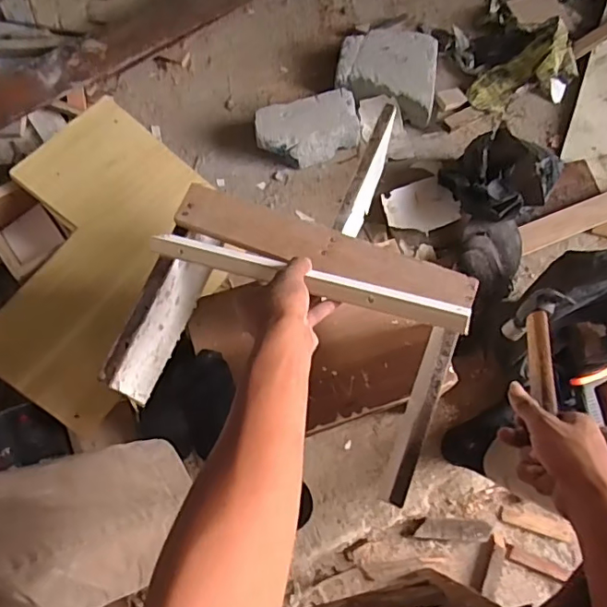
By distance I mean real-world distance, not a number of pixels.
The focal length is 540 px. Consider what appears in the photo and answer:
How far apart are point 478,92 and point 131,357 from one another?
2.965 feet

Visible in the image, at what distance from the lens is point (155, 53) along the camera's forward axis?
116.1 centimetres

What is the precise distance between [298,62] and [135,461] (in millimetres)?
949

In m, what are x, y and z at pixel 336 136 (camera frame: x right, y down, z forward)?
(0.064, -0.324, 1.056)

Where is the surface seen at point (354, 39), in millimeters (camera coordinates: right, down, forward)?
(106, -547, 1123)

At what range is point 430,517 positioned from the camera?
87.3 centimetres

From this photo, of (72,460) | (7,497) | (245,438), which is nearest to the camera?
(245,438)

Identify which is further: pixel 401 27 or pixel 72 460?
pixel 401 27

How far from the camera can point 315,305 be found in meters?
0.545

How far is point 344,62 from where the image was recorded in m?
1.112

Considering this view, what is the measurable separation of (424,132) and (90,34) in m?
0.734

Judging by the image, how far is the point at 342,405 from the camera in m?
0.711

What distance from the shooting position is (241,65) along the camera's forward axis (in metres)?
1.182

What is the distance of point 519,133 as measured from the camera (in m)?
1.122

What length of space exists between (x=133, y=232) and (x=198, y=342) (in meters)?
0.299

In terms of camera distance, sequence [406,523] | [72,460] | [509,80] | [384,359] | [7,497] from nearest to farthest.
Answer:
[7,497] → [72,460] → [384,359] → [406,523] → [509,80]

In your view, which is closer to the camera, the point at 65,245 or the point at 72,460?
the point at 72,460

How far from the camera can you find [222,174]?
3.550 ft

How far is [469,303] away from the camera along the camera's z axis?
1.886 feet

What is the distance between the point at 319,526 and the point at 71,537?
18.90 inches

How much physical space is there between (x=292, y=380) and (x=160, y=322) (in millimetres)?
284

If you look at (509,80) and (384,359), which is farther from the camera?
(509,80)

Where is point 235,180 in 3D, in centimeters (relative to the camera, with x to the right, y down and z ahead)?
(-13.5, -24.5, 107.8)
